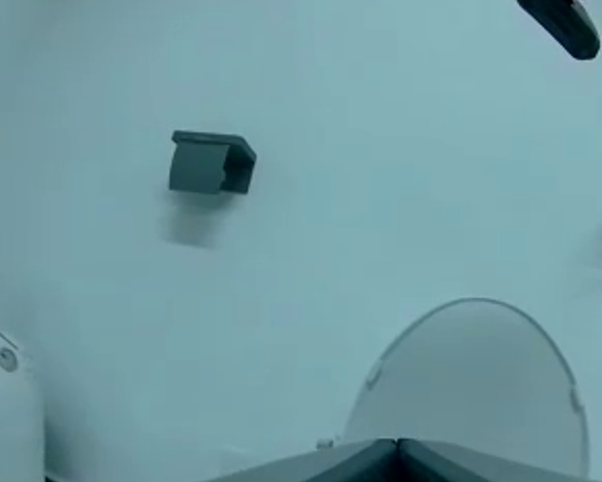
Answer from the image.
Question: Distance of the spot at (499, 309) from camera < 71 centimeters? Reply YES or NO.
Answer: YES

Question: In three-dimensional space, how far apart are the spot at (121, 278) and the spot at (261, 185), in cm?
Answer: 46.3 centimeters

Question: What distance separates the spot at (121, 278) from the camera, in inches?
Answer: 33.8 inches

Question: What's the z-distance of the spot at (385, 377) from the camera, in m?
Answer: 0.388 meters

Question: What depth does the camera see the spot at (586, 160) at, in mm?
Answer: 678 millimeters

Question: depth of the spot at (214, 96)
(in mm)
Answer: 913 millimeters

